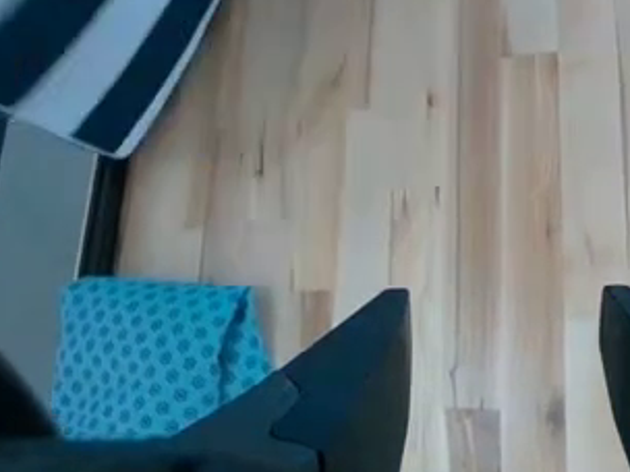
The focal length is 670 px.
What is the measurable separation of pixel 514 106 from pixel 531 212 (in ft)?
0.28

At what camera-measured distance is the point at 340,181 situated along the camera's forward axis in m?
0.55

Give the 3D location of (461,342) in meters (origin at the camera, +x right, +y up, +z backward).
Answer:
(0.104, -0.076, -0.469)

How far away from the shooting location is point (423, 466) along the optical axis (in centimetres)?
46.4

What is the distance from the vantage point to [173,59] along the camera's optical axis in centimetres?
60.8

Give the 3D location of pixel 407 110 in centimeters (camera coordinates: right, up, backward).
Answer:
(7.5, 10.1, -53.2)

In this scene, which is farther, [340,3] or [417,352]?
[340,3]

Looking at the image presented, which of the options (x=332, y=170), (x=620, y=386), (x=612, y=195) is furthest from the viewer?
(x=332, y=170)

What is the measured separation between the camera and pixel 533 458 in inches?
16.80

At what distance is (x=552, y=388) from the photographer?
43.0 cm

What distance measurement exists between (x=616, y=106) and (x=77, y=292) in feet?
1.48

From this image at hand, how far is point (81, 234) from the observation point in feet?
2.13

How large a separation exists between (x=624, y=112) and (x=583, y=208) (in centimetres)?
7.5

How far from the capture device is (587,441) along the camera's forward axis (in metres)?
0.41

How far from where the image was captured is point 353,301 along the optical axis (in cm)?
52.0

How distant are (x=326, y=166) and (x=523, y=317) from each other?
207mm

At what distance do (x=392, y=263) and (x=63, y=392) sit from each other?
0.916ft

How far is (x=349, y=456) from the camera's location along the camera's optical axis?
0.07 m

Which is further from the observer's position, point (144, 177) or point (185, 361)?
point (144, 177)

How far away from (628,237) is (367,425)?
406mm

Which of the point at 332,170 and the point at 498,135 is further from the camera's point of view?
the point at 332,170

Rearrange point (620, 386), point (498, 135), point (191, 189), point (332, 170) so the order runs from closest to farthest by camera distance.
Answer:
point (620, 386) < point (498, 135) < point (332, 170) < point (191, 189)

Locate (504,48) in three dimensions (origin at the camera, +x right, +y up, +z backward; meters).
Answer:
(0.147, 0.147, -0.500)
